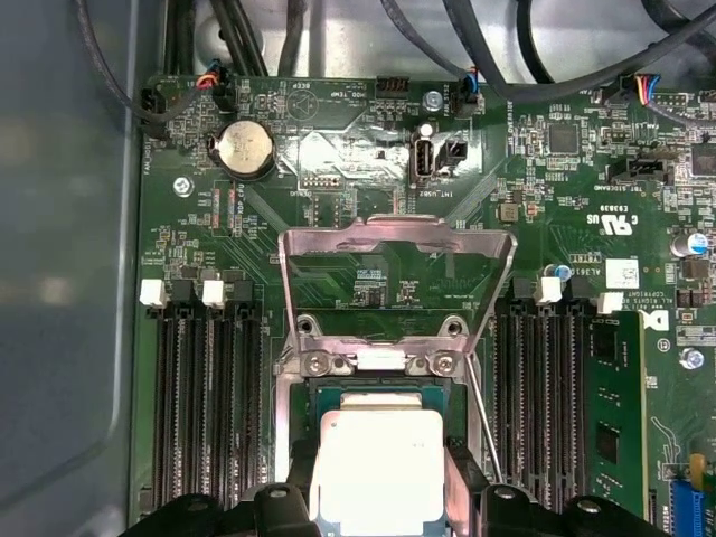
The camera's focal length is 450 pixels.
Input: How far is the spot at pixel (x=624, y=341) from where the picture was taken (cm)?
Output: 14.3 centimetres
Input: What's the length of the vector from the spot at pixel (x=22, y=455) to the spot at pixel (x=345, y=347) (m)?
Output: 0.096 metres
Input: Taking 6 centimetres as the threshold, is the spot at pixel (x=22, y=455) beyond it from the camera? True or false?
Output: True
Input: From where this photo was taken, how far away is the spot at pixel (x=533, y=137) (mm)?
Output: 173 millimetres
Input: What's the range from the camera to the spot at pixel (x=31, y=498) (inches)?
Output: 4.5 inches
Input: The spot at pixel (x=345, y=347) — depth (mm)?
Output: 159 millimetres
